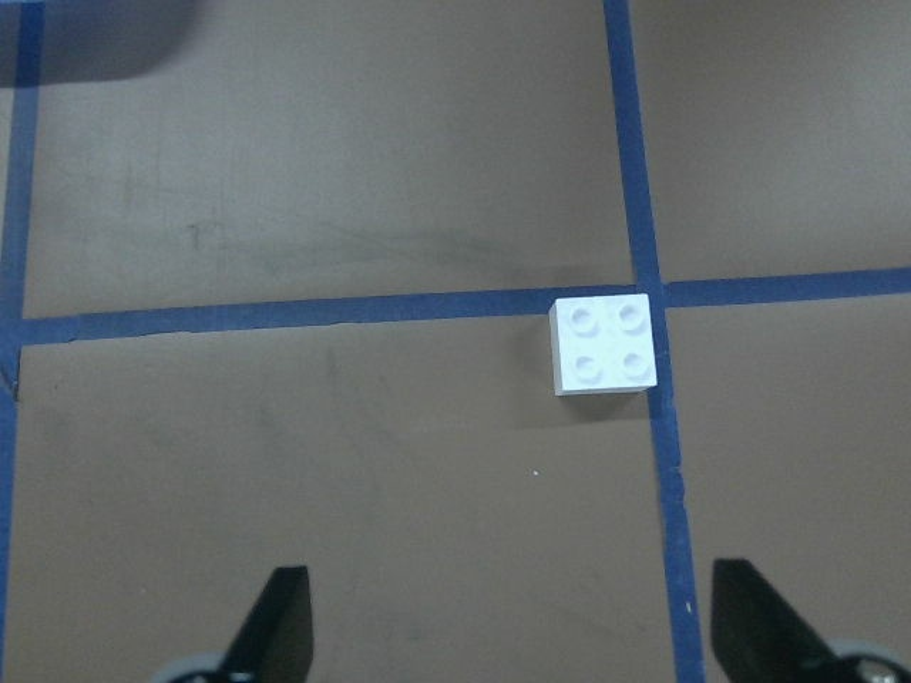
What's the hand-relative offset to the white block @ [602, 347]?
1: 1 in left, then 2 in down, then 3 in forward
2: 1 in right, then 2 in up, then 3 in forward
3: 1 in right, then 2 in down, then 3 in forward
4: 1 in left, then 2 in up, then 3 in forward
-> 2
